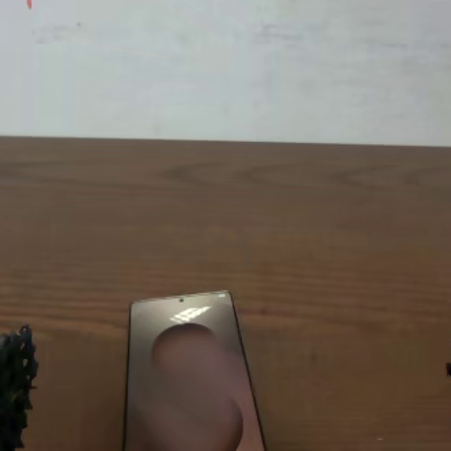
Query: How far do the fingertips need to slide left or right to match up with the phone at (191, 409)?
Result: Approximately 1.4 inches to the left.
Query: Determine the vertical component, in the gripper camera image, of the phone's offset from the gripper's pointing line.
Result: Roughly 5.9 inches down.
